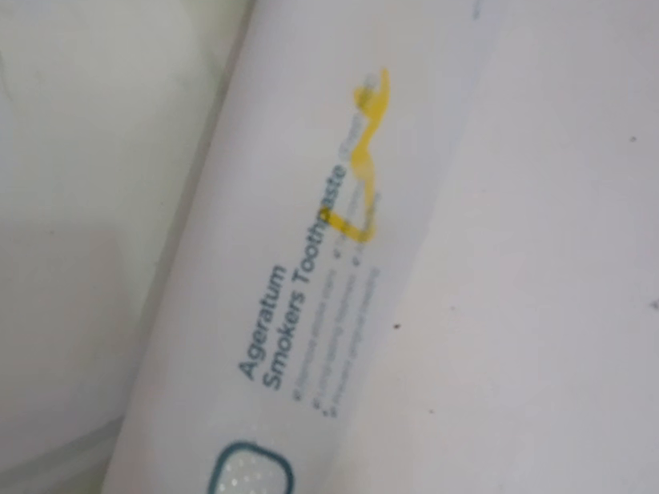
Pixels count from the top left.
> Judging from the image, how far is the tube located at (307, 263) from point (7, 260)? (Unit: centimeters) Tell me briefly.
The segment joining the tube located at (307, 263) and point (7, 260) has a length of 5 cm.
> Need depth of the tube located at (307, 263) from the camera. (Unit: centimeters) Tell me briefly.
From the lens, the tube located at (307, 263) is about 9 cm away.
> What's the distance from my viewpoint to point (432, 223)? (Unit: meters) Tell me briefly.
From the lens, point (432, 223) is about 0.11 m away.
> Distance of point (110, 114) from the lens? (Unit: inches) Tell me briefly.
The depth of point (110, 114) is 4 in.
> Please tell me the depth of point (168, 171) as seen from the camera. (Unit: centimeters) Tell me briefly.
Measured from the camera, point (168, 171) is 10 cm away.
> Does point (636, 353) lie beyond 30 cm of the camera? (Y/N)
N.
